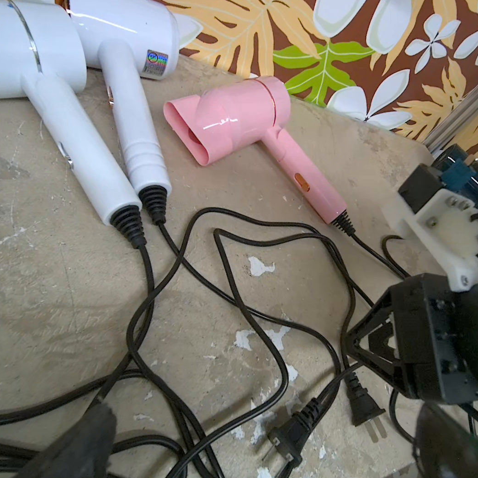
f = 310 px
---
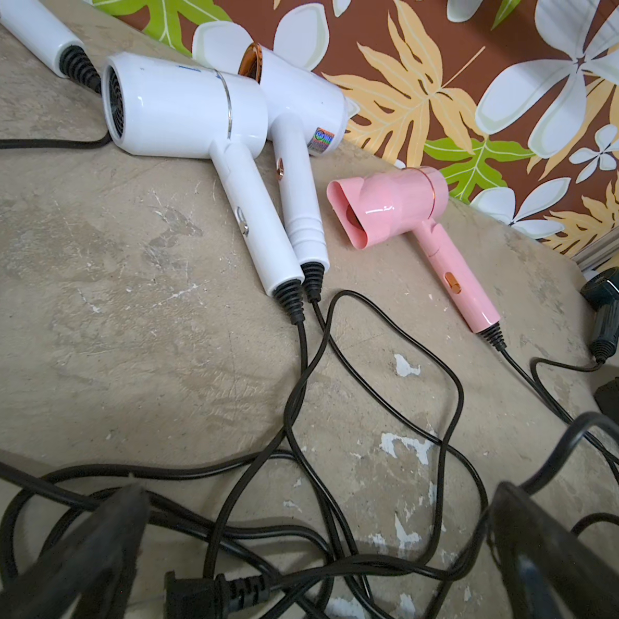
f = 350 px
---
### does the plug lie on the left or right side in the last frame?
left

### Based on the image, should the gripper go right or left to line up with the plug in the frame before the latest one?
right

